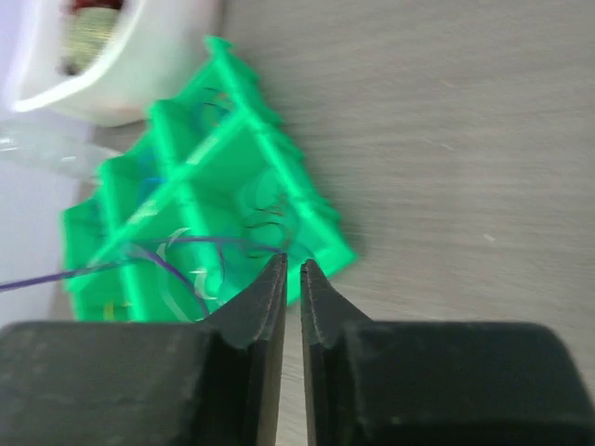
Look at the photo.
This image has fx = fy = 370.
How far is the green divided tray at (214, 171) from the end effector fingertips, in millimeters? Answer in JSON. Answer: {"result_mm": 285}
